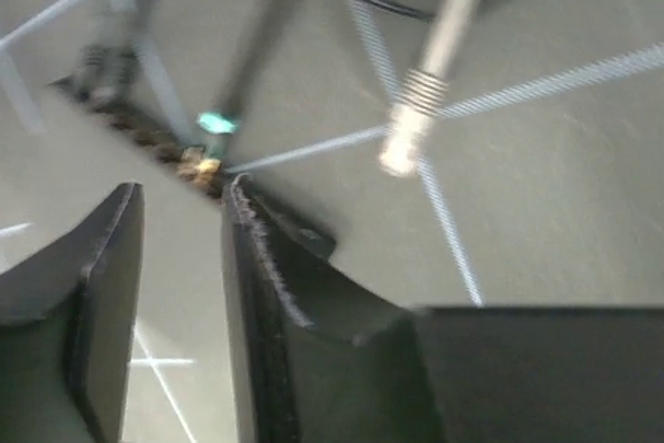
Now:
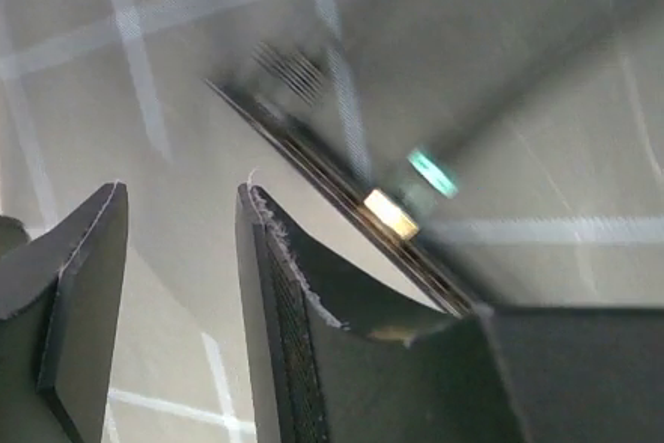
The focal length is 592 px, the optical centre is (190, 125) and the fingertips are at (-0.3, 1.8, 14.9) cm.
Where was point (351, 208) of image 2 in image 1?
[172, 168]
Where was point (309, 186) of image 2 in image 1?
[138, 158]
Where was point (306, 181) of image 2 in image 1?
[133, 151]
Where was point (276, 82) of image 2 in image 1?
[102, 75]
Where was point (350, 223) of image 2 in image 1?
[173, 183]
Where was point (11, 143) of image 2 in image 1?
out of view
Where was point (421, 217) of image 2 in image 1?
[222, 156]
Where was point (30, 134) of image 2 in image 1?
out of view
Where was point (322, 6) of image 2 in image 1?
[120, 1]
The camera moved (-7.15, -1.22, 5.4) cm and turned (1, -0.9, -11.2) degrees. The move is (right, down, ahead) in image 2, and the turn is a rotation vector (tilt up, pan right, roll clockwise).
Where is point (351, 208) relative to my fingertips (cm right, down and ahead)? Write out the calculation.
Same point in image 1: (172, 168)
Lens distortion: small
With the camera's turn undone = (172, 168) rotated by (-1, 0.9, 11.2) degrees = (172, 175)
Disparity in x = 172 - 351 = -179 px
Pixels from centre = 172 - 190 = -18 px
Depth = (focal length · move right - pixels from centre · move ahead) / disparity = (592 · (-7.15) - (-18) · 5.4) / (-179) = (-4232.8 - (-97.2)) / (-179) = -4135.6 / (-179) = 23.1 cm
Right of the camera = (x - centre x) · depth / focal length = (351 - 190) · 23.1 / 592 = 6.3 cm
Down from the camera = (y - centre y) · depth / focal length = (208 - 125) · 23.1 / 592 = 3.2 cm
From the fingertips = (right, down, depth) - fingertips = (6.3, 3.2, 23.1) - (-0.3, 1.8, 14.9) = (6.6, 1.4, 8.2) cm
Between the fingers? no
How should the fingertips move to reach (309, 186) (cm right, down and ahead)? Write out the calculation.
Same point in image 1: (138, 158)
Lens distortion: small
With the camera's turn undone = (138, 158) rotated by (-1, 0.9, 11.2) degrees = (141, 158)
Disparity in x = 141 - 309 = -168 px
Pixels from centre = 141 - 190 = -49 px
Depth = (focal length · move right - pixels from centre · move ahead) / disparity = (592 · (-7.15) - (-49) · 5.4) / (-168) = (-4232.8 - (-264.6)) / (-168) = -3968.2 / (-168) = 23.6 cm
Right of the camera = (x - centre x) · depth / focal length = (309 - 190) · 23.6 / 592 = 4.7 cm
Down from the camera = (y - centre y) · depth / focal length = (186 - 125) · 23.6 / 592 = 2.4 cm
From the fingertips = (right, down, depth) - fingertips = (4.7, 2.4, 23.6) - (-0.3, 1.8, 14.9) = (5.0, 0.6, 8.7) cm
Between the fingers? no
